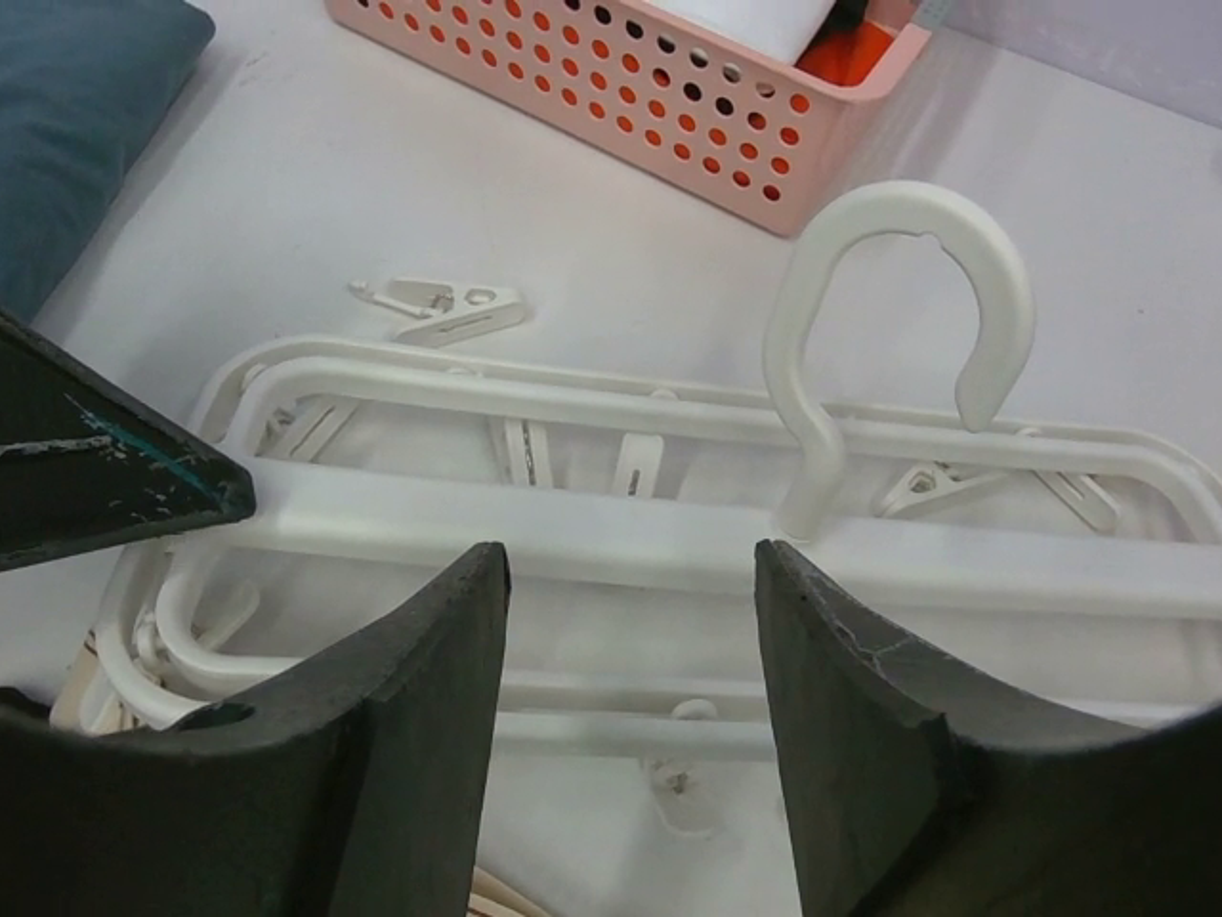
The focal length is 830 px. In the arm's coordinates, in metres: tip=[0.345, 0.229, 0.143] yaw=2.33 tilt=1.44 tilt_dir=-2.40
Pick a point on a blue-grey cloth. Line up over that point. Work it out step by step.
Blue-grey cloth: at (2, 96)
Where the gripper would land: (593, 690)
Error right in the picture ~ -0.236 m
Error up in the picture ~ 0.222 m
Picture right, in the arm's axes = (cos(yaw), sin(yaw)) = (cos(2.33), sin(2.33)) = (-0.688, 0.725)
Picture up, in the arm's axes = (-sin(yaw), cos(yaw)) = (-0.725, -0.688)
Move = error right * picture right + error up * picture up = -0.236 * (-0.688, 0.725) + 0.222 * (-0.725, -0.688) = (0.001, -0.324) m
New position = tip + move = (0.345, 0.229) + (0.001, -0.324) = (0.346, -0.095) m
Distance to move = sqrt(0.001**2 + (-0.324)**2) = 0.324 m
Lined up to begin with (within 0.02 m)? 0.324 >= 0.02, so no
